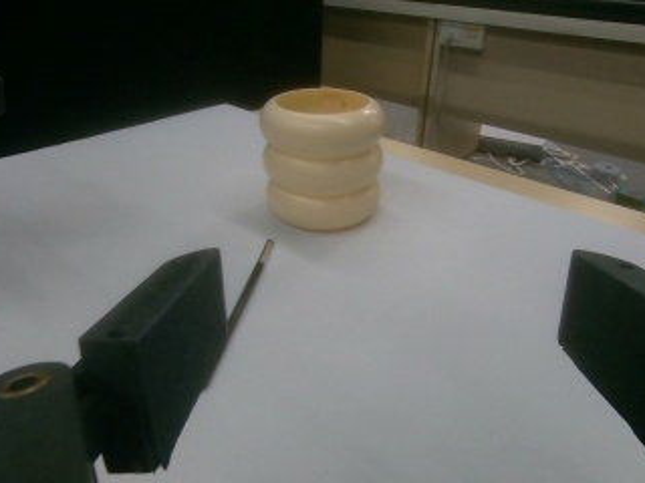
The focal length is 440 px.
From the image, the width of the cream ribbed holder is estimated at ten centimetres.
